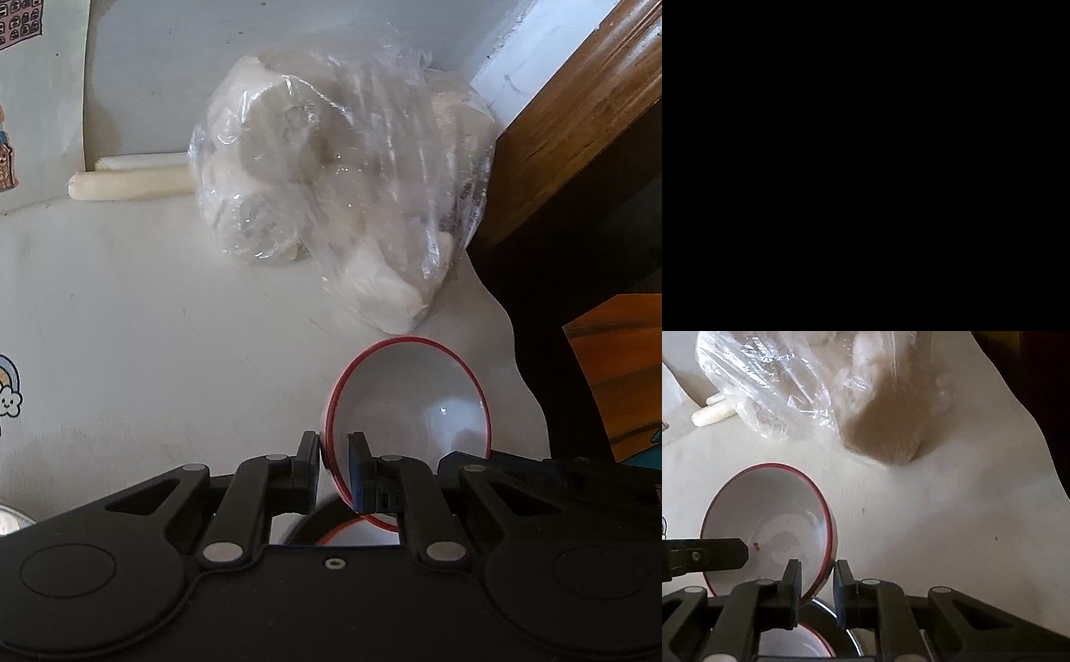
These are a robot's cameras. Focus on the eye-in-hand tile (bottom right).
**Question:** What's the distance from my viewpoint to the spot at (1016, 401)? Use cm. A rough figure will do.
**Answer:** approx. 25 cm

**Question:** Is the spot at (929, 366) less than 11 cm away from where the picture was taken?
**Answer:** no

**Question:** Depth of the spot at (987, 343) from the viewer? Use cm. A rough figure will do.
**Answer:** approx. 30 cm

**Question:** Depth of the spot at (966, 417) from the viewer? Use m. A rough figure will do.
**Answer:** approx. 0.27 m

